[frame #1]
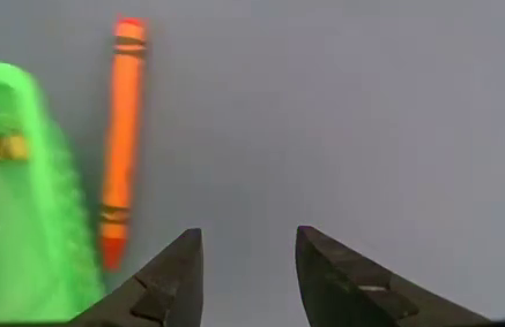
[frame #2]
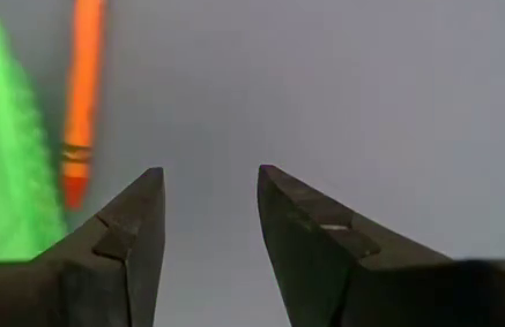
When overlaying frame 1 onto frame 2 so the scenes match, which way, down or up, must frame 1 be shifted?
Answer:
Up.
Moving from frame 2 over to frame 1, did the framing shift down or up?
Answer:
Up.
